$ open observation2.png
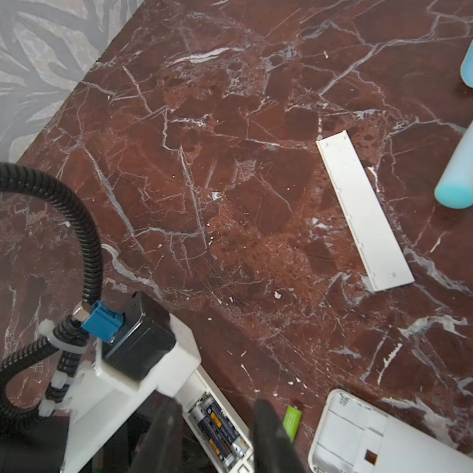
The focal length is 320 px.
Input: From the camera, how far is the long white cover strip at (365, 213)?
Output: 27.2 cm.
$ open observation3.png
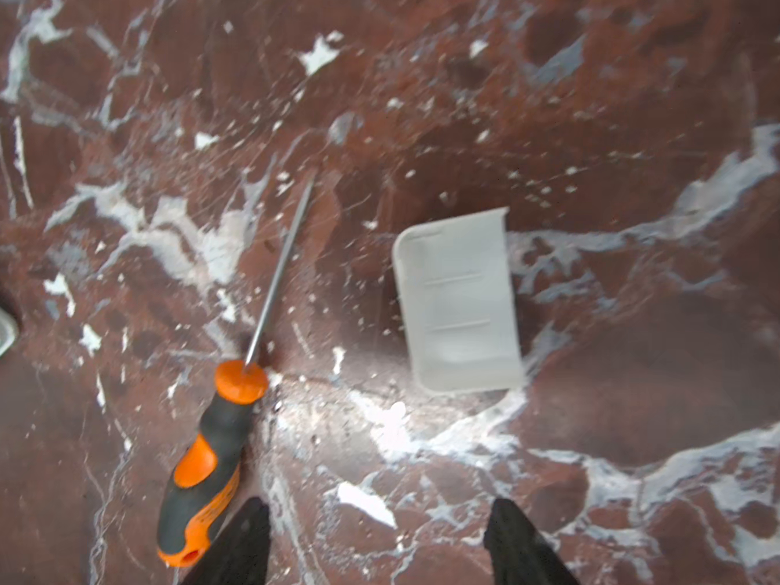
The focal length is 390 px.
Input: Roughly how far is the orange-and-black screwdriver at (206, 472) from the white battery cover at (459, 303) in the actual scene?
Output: 10.9 cm.
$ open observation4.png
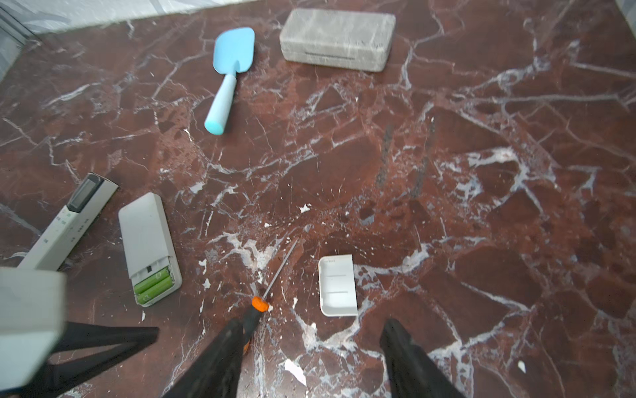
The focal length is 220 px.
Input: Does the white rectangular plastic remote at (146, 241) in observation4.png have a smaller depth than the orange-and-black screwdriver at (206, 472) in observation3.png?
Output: Nope.
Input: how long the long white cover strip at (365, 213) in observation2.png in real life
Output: 14.8 cm.
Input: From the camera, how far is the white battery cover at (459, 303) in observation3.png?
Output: 13.4 cm.
